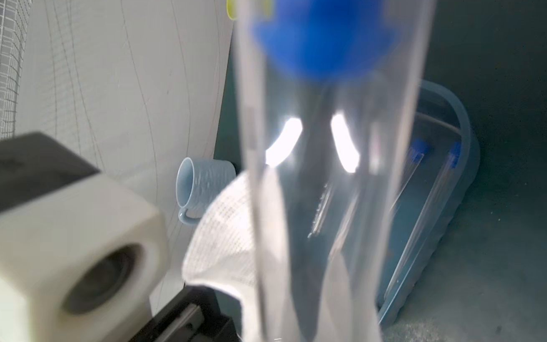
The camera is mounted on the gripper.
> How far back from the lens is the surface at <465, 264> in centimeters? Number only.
22.3
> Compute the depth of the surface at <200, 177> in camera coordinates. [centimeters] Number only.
52.3
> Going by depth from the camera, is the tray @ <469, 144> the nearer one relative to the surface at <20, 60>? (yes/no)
yes
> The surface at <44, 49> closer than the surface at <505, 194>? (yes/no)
no
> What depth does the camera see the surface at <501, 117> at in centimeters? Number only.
22.2
